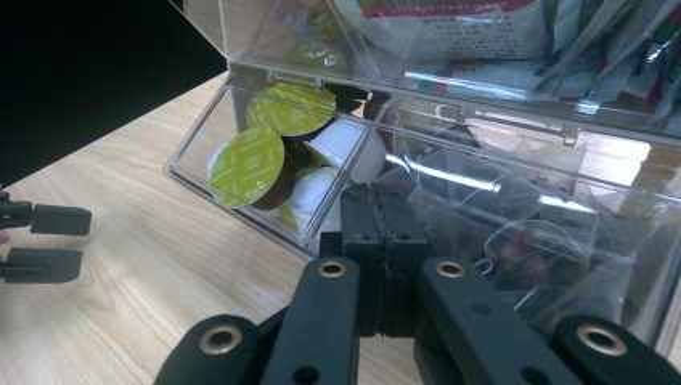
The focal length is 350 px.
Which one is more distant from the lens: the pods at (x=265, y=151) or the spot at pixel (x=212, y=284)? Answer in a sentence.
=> In this photo, of the pods at (x=265, y=151) and the spot at pixel (x=212, y=284), the more distant one is the spot at pixel (x=212, y=284).
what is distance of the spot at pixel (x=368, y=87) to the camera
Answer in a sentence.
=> From the lens, the spot at pixel (x=368, y=87) is about 18.0 cm away.
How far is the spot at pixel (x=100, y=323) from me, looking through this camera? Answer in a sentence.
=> The z-distance from the camera to the spot at pixel (x=100, y=323) is 24.8 cm.
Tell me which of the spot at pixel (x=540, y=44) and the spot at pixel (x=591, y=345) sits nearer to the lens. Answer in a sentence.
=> Comparing the spot at pixel (x=540, y=44) with the spot at pixel (x=591, y=345), the nearer to the camera is the spot at pixel (x=591, y=345).
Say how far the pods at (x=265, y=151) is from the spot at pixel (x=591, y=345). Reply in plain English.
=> Straight-line distance, the pods at (x=265, y=151) to the spot at pixel (x=591, y=345): 17.7 cm.
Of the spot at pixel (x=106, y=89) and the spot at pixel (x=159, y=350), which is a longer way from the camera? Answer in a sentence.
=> From the camera's viewpoint, the farther of the spot at pixel (x=106, y=89) and the spot at pixel (x=159, y=350) is the spot at pixel (x=106, y=89).
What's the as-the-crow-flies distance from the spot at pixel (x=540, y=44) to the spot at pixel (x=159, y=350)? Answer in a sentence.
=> Measured in 3D, the distance from the spot at pixel (x=540, y=44) to the spot at pixel (x=159, y=350) is 26.4 cm.
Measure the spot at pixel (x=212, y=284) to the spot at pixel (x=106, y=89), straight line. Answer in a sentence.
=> The vector from the spot at pixel (x=212, y=284) to the spot at pixel (x=106, y=89) has a length of 51.8 cm.
